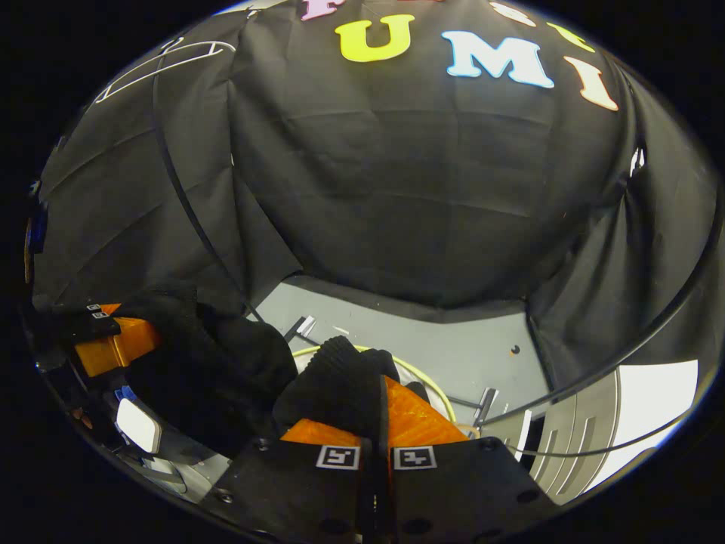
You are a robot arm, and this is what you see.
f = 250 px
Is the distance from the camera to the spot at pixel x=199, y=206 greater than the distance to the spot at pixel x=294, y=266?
No.
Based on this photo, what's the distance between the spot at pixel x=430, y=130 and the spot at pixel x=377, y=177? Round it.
10 in.
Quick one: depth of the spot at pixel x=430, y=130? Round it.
23 in.
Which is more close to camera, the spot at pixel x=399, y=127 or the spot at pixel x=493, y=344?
The spot at pixel x=399, y=127.
